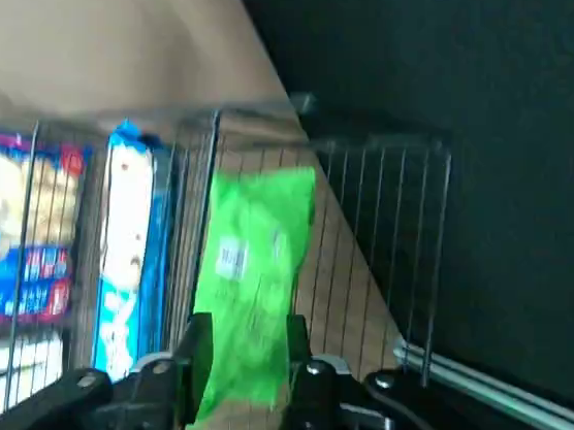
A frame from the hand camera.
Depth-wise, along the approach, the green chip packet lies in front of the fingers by 0.9 in.
